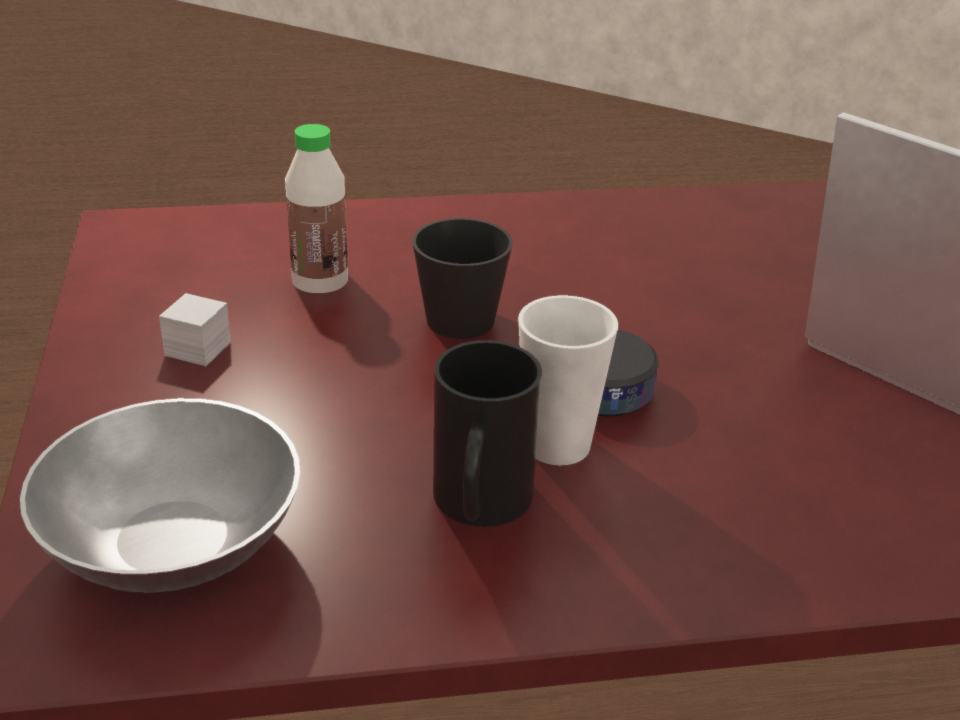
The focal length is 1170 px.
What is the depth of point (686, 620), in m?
0.747
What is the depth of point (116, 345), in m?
0.990
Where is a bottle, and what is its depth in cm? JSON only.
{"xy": [316, 214], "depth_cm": 102.7}
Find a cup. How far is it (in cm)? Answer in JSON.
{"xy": [568, 371], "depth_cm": 81.6}
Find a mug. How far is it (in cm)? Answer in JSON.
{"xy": [485, 432], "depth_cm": 76.9}
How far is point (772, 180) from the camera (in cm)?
315.5
